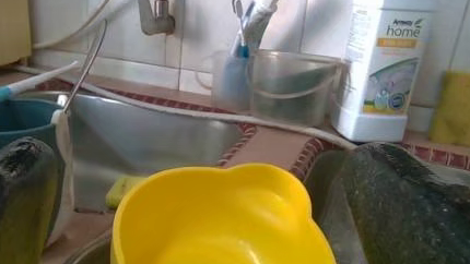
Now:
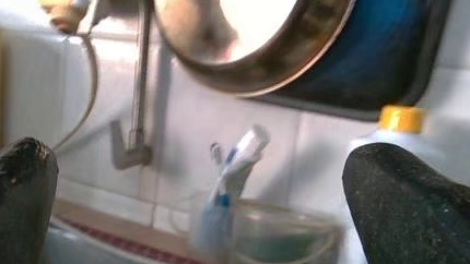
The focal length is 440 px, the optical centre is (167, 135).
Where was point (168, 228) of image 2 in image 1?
[193, 88]
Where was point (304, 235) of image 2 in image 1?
[315, 70]
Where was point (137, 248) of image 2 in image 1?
[168, 103]
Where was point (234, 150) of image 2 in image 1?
[252, 2]
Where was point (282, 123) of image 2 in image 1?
out of view
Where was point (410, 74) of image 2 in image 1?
out of view
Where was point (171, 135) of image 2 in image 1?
[191, 4]
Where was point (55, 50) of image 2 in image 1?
out of view
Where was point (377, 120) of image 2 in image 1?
out of view
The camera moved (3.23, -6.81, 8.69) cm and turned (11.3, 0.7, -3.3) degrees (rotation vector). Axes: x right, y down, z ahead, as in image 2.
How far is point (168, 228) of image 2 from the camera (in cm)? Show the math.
Same point in image 1: (193, 88)
Lens distortion: small
Without the rotation = (193, 88) rotated by (-11.3, -0.7, 3.3) degrees = (188, 176)
Shift in y = 176 - 228 = -52 px
Pixels from centre = 176 - 135 = 41 px
Depth = (focal length * move down - pixels from centre * move ahead) / shift = (440 * (-6.81) - 41 * 8.69) / (-52) = (-2996.4 - 356.29) / (-52) = -3352.69 / (-52) = 64.5 cm
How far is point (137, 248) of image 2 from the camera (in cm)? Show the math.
Same point in image 1: (168, 103)
Lens distortion: small
Without the rotation = (168, 103) rotated by (-11.3, -0.7, 3.3) degrees = (162, 190)
Shift in y = 190 - 248 = -58 px
Pixels from centre = 190 - 135 = 55 px
Depth = (focal length * move down - pixels from centre * move ahead) / shift = (440 * (-6.81) - 55 * 8.69) / (-58) = (-2996.4 - 477.95) / (-58) = -3474.35 / (-58) = 59.9 cm
